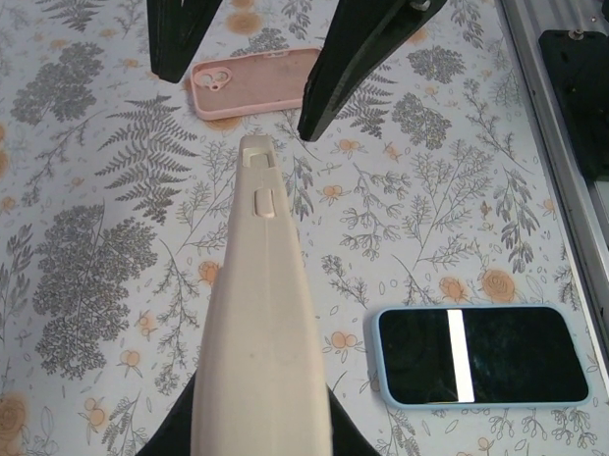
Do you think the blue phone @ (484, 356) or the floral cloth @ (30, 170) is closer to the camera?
blue phone
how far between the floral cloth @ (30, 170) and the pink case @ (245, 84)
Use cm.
23.5
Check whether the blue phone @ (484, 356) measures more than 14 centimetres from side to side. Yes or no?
No
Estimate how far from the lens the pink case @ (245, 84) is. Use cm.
45.8
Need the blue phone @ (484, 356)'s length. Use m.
0.152
